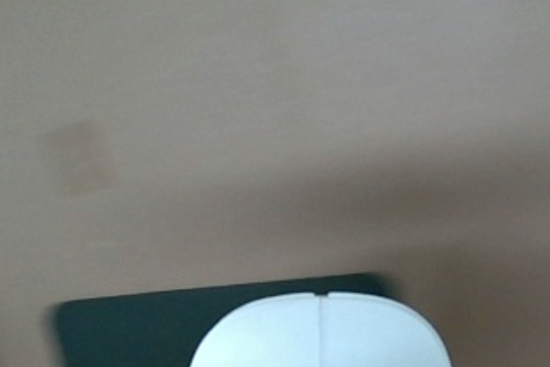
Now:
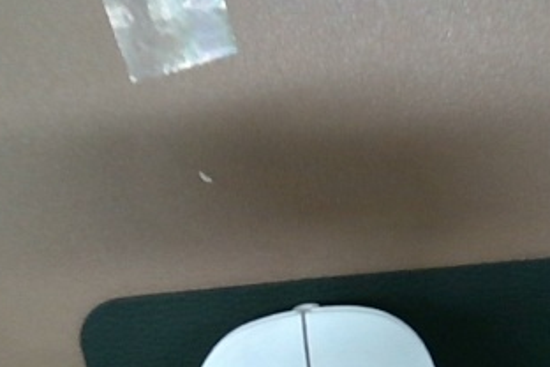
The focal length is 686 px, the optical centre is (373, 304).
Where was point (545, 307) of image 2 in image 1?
hidden
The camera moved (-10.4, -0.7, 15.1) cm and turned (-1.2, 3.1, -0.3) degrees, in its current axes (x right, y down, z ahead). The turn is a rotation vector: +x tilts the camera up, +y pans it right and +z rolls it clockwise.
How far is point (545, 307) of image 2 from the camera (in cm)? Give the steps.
Same point in image 1: hidden, so can't triangulate
Estimated depth ≈ 16.0 cm
